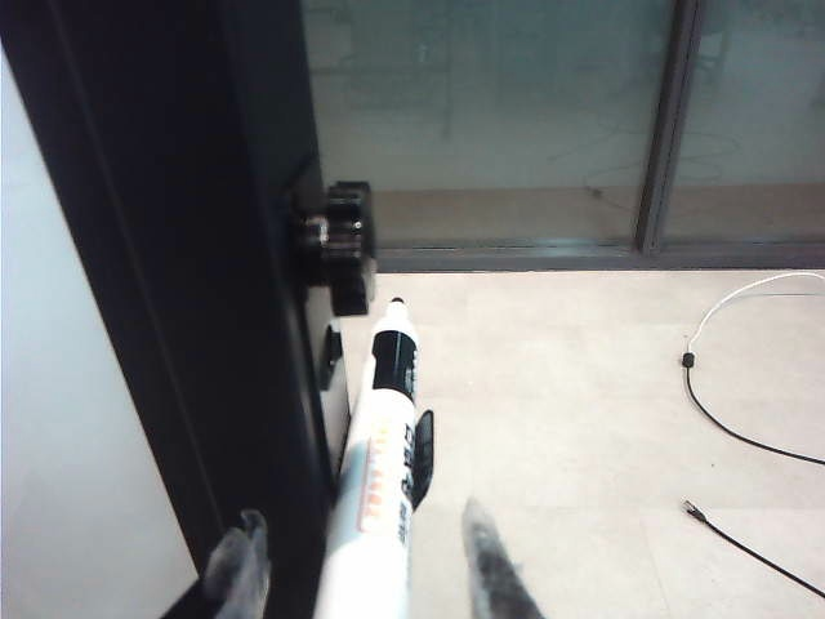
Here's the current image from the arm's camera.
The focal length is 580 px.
<question>As viewed from the wrist camera, by how much is the unheld slim white pen above or below the gripper's line, in cm?</question>
<answer>0.4cm down</answer>
<question>What horizontal-and-vertical displacement aligns the gripper with the black knob?
A) 0.4cm left / 4.3cm down B) 0.4cm left / 4.3cm up</question>
<answer>B</answer>
<question>Would the black knob remain out ahead of the end effector after it moves 4.6cm forward?
A) Yes B) No</question>
<answer>B</answer>
<question>In this picture, how far from the camera is the unheld slim white pen?
A) 9.4cm B) 34.8cm C) 22.5cm D) 14.5cm</question>
<answer>A</answer>
